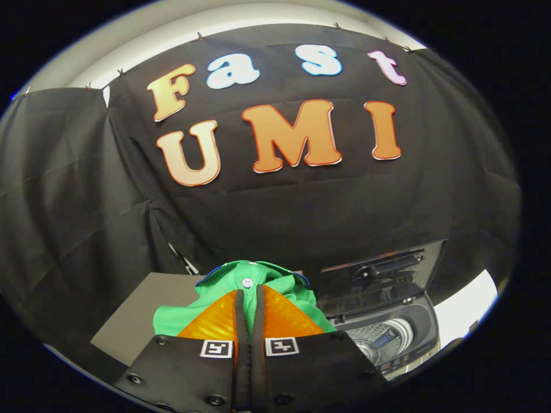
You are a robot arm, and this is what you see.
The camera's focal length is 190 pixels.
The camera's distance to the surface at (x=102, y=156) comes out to 507mm.
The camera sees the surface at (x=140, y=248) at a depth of 714mm.
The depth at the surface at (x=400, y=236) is 866mm.
